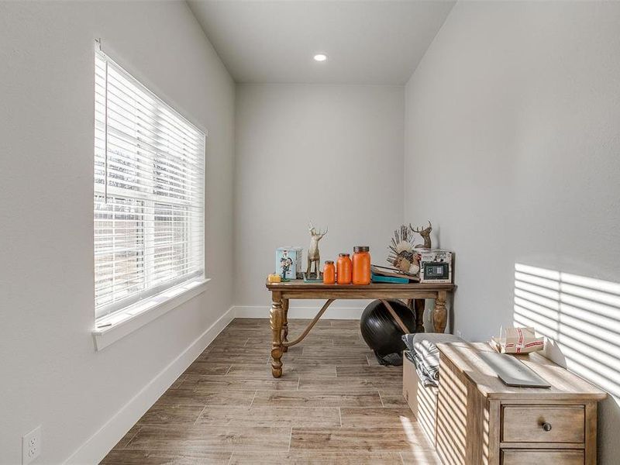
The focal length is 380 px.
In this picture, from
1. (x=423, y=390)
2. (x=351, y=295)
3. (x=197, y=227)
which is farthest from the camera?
(x=197, y=227)

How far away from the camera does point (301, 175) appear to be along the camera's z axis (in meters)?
4.51

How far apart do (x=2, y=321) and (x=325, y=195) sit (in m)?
3.52

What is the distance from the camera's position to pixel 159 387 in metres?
2.47

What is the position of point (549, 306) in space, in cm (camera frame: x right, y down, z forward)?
(102, 32, 161)

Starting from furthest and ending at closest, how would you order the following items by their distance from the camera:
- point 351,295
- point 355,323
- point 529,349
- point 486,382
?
1. point 355,323
2. point 351,295
3. point 529,349
4. point 486,382

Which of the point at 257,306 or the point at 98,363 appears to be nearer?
the point at 98,363

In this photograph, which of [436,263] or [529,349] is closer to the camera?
[529,349]

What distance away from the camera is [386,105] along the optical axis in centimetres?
447

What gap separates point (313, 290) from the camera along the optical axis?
2.76m

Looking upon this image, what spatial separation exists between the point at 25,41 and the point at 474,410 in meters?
2.11

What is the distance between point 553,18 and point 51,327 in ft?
7.93

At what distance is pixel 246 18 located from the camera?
10.0 feet

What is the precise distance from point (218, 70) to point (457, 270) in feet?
9.59

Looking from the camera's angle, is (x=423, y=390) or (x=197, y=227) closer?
(x=423, y=390)

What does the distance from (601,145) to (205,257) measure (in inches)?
120

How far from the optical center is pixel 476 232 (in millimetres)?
2417

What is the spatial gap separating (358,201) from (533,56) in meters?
2.84

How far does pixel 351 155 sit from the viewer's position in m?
4.50

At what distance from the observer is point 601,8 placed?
4.40 ft

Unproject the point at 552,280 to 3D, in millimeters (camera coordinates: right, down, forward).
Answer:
(1024, 204, 1585)

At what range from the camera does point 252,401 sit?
2.43 meters

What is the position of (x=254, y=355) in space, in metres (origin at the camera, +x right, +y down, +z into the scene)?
(-0.47, 1.05, 3.27)
